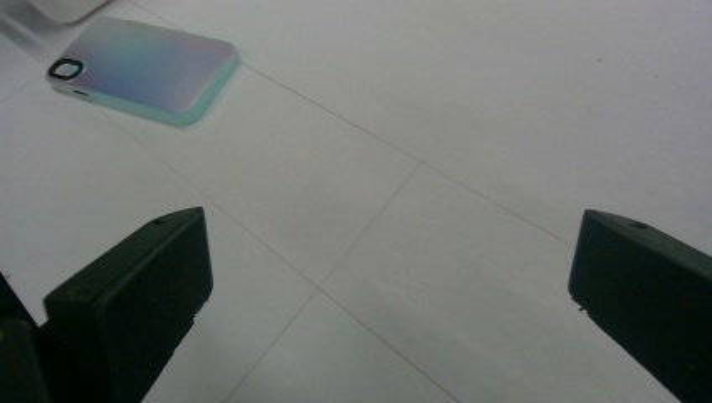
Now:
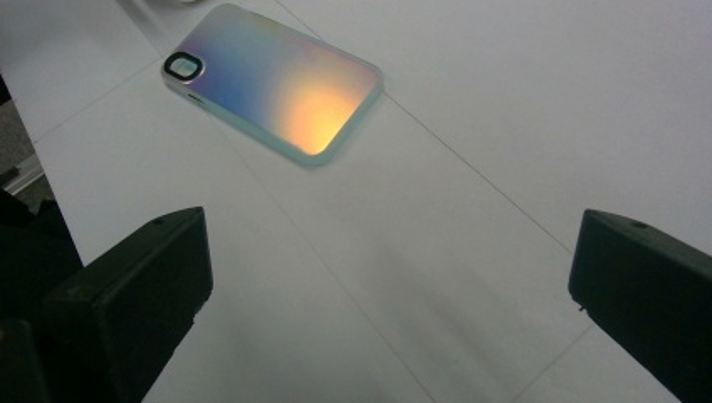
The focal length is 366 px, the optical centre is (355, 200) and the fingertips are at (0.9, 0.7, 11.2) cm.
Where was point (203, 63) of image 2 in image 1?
[84, 63]
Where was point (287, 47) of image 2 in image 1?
[156, 40]
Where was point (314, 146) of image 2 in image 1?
[183, 106]
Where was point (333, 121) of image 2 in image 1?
[197, 86]
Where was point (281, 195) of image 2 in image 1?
[160, 150]
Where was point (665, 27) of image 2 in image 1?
out of view
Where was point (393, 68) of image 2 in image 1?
[247, 44]
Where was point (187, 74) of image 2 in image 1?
[70, 74]
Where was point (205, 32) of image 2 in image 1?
[84, 40]
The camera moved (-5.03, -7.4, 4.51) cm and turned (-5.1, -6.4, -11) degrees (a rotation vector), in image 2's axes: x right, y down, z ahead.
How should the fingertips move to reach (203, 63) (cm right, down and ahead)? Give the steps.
Match in image 1: (84, 63)
Lens distortion: small
Without the rotation = (84, 63) rotated by (5.1, 6.4, 11) degrees = (165, -9)
Shift in y = -9 - 63 = -72 px
Pixels from centre = -9 - 200 = -209 px
Depth = (focal length * move down - pixels from centre * move ahead) / shift = (366 * (-7.4) - (-209) * 4.51) / (-72) = (-2708.4 - (-942.59)) / (-72) = -1765.81 / (-72) = 24.5 cm
Right of the camera = (x - centre x) * depth / focal length = (203 - 355) * 24.5 / 366 = -10.2 cm
Down from the camera = (y - centre y) * depth / focal length = (63 - 200) * 24.5 / 366 = -9.2 cm
Offset = (right, down, depth) - fingertips = (-10.2, -9.2, 24.5) - (0.9, 0.7, 11.2) = (-11.1, -9.9, 13.3) cm
Between the fingers? no
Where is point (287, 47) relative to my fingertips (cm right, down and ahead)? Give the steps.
Match in image 1: (156, 40)
Lens distortion: small
Without the rotation = (156, 40) rotated by (5.1, 6.4, 11) degrees = (234, -23)
Shift in y = -23 - 47 = -70 px
Pixels from centre = -23 - 200 = -223 px
Depth = (focal length * move down - pixels from centre * move ahead) / shift = (366 * (-7.4) - (-223) * 4.51) / (-70) = (-2708.4 - (-1005.73)) / (-70) = -1702.67 / (-70) = 24.3 cm
Right of the camera = (x - centre x) * depth / focal length = (287 - 355) * 24.3 / 366 = -4.5 cm
Down from the camera = (y - centre y) * depth / focal length = (47 - 200) * 24.3 / 366 = -10.2 cm
Offset = (right, down, depth) - fingertips = (-4.5, -10.2, 24.3) - (0.9, 0.7, 11.2) = (-5.4, -10.9, 13.1) cm
Between the fingers? no
